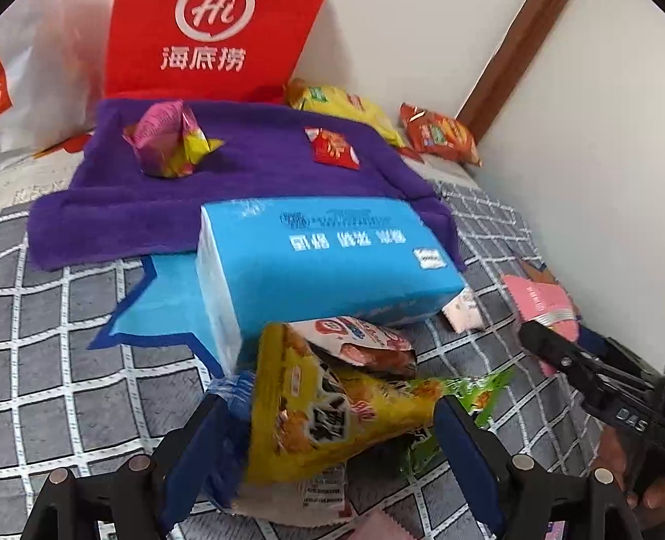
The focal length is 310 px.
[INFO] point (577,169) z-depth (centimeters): 44.9
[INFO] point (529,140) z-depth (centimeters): 53.2
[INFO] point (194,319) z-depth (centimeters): 17.3
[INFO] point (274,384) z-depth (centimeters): 10.8
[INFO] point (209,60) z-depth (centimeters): 27.6
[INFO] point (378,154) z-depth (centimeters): 37.4
